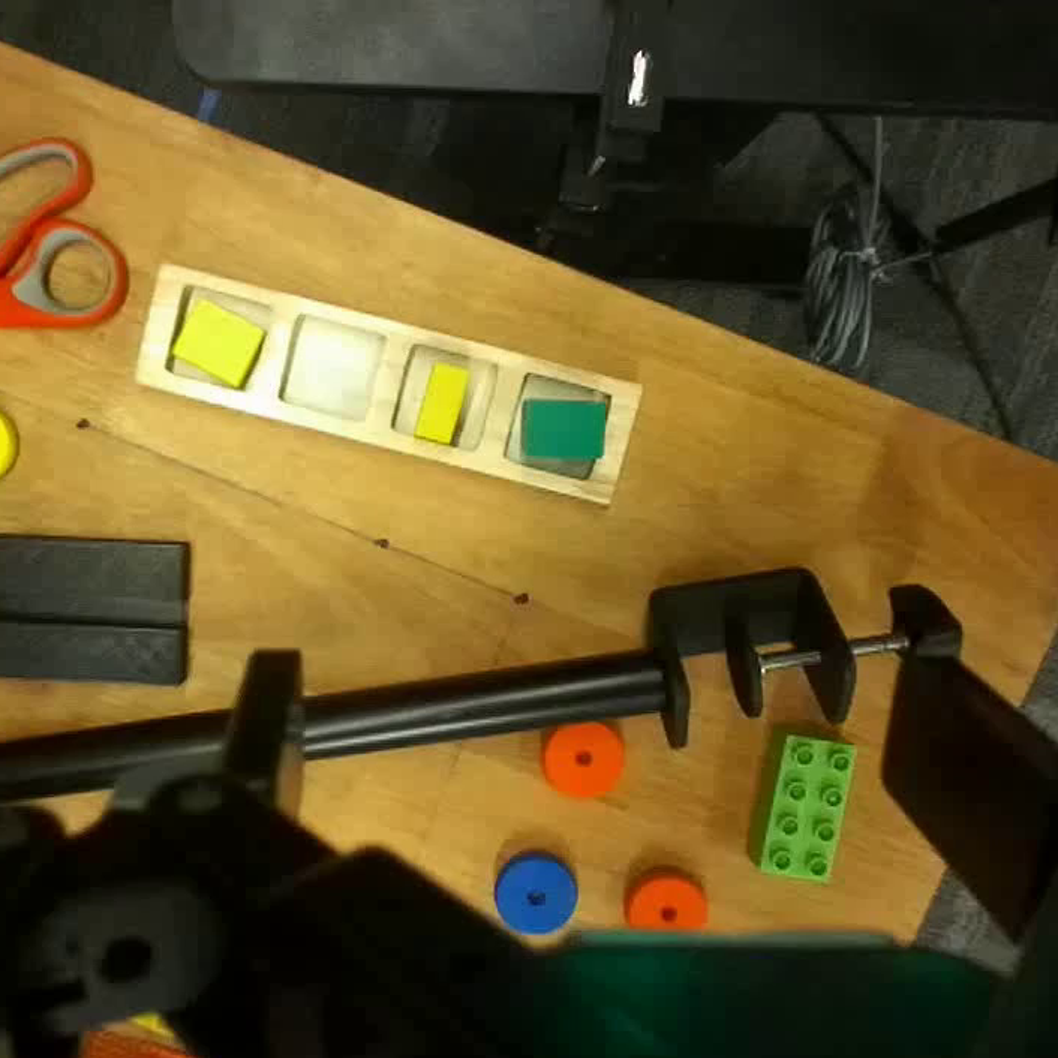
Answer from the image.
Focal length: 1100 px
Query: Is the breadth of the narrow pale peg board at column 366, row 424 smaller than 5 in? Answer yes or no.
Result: Yes.
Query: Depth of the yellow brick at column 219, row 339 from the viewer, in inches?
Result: Close to 18.7 in.
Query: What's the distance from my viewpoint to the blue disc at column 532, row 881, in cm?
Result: It's roughly 50.0 cm from the lens.
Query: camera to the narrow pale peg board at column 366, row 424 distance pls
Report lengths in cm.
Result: It's roughly 48.4 cm from the lens.
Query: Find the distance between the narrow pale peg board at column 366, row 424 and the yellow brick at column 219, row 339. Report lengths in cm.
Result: About 7.3 cm, straight-line.
